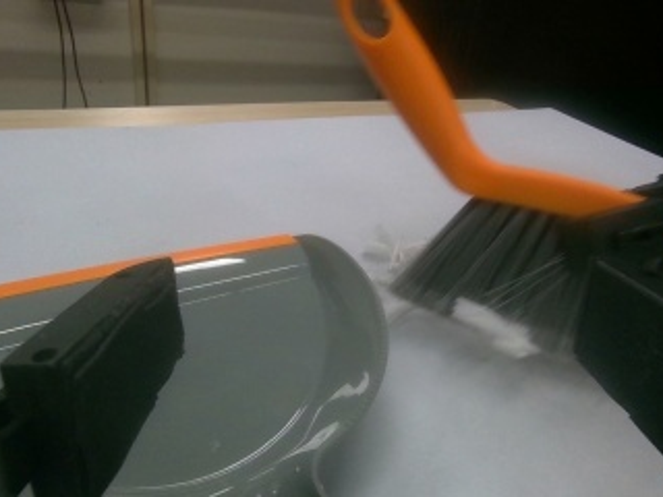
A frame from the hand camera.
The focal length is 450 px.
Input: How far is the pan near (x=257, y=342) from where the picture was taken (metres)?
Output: 0.206
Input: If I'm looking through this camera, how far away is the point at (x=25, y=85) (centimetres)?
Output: 115.9
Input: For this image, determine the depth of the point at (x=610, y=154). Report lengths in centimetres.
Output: 54.3
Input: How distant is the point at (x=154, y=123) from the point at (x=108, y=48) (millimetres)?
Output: 1034
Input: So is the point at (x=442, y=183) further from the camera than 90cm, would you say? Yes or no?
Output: No.
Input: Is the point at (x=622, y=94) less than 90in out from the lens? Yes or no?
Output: Yes.
